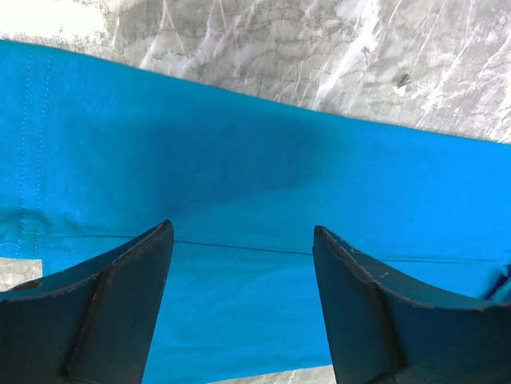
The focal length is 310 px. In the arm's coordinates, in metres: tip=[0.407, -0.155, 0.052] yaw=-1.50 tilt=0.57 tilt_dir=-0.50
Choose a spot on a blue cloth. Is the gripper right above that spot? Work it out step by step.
Blue cloth: pixel (240, 160)
Where the gripper would land: (223, 200)
Gap right in the image ≈ 0.010 m
Gap up in the image ≈ 0.024 m
Image right, in the arm's axes = (cos(yaw), sin(yaw)) = (cos(-1.50), sin(-1.50)) = (0.071, -0.997)
Image up, in the arm's axes = (-sin(yaw), cos(yaw)) = (0.997, 0.071)
Move = gap right × image right + gap up × image up = 0.010 × (0.071, -0.997) + 0.024 × (0.997, 0.071) = (0.025, -0.008) m
New position = tip + move = (0.407, -0.155) + (0.025, -0.008) = (0.432, -0.163) m
Length of the move = √(0.025² + (-0.008)²) = 0.026 m
Lined up (within 0.02 m)? 0.026 ≥ 0.02, so no
